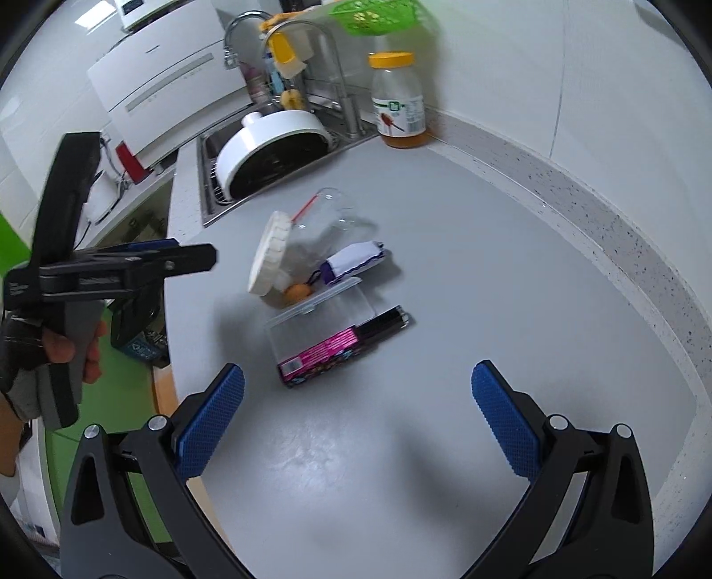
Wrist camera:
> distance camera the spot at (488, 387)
9.3 cm
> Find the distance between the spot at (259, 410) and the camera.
23.6 cm
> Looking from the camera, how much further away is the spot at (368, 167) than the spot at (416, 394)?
20.1 cm
